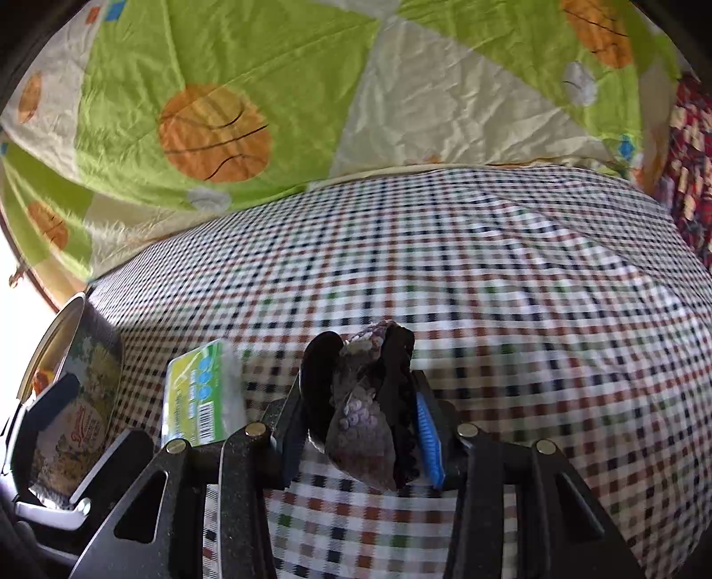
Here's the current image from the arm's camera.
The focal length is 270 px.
the spot at pixel 494,318 depth from viewpoint: 151 millimeters
nearer item, the spot at pixel 490,255 vs the spot at pixel 285,105: The spot at pixel 490,255
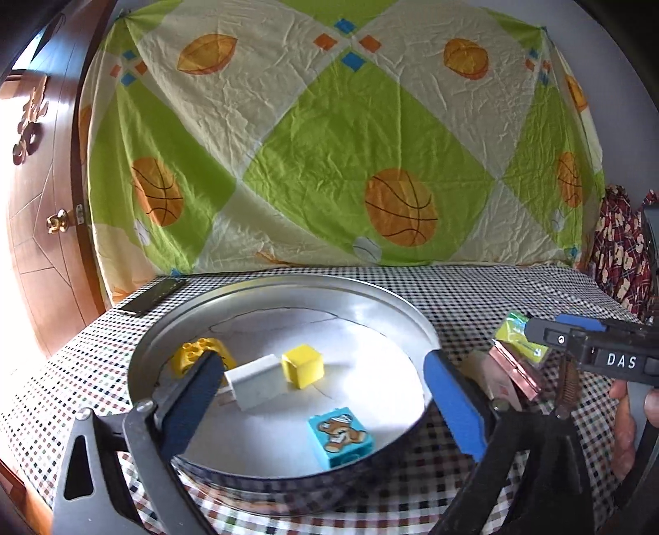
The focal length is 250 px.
the spot at pixel 476,352 depth from viewpoint: 207 millimeters
nearer item, the spot at pixel 181,322 vs the spot at pixel 291,70: The spot at pixel 181,322
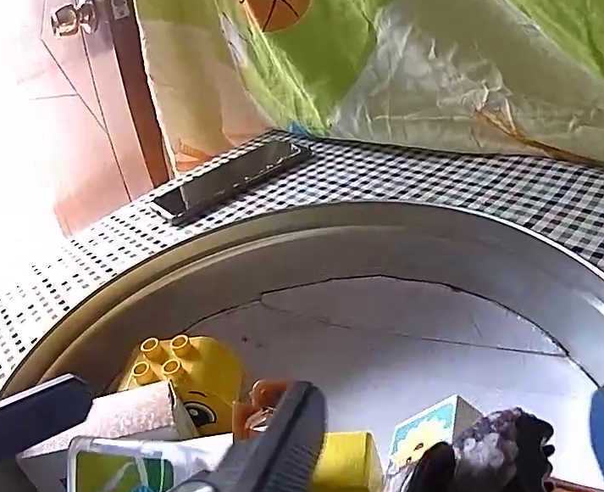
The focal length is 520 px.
the spot at pixel 8,254 depth from viewpoint: 1461 millimeters
nearer item, the spot at pixel 158,299 vs the spot at pixel 380,444: The spot at pixel 380,444
